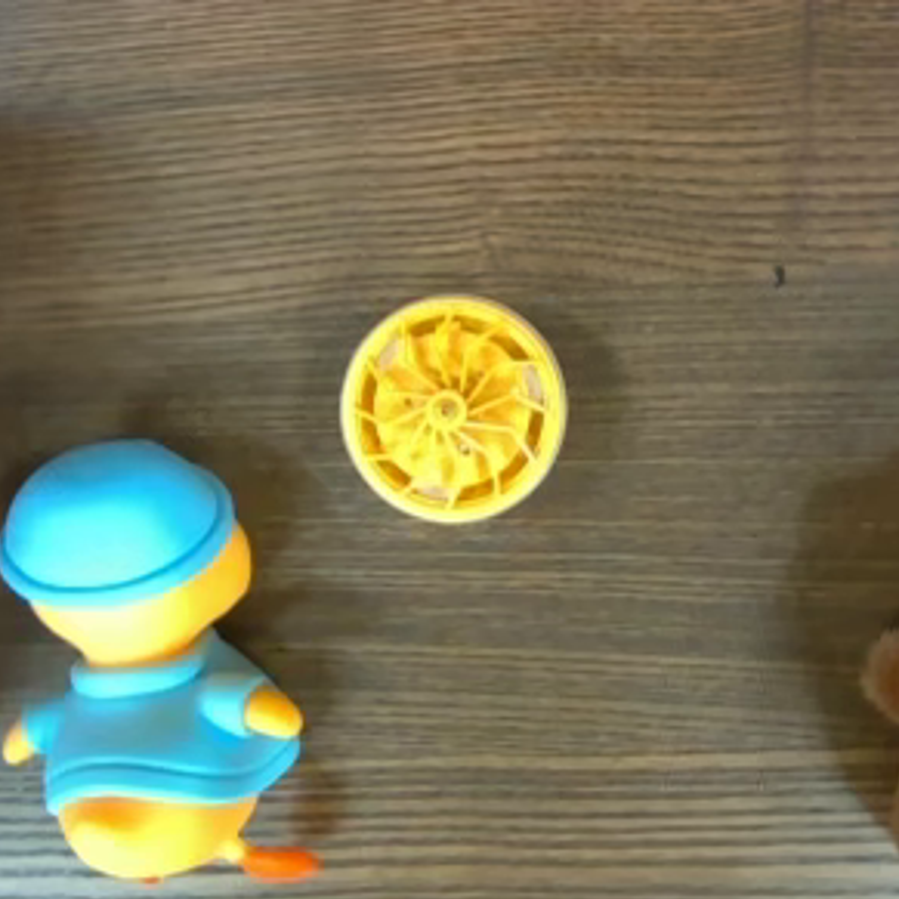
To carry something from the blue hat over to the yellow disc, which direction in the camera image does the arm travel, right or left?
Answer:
Right
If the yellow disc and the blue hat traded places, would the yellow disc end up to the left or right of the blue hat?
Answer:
Left
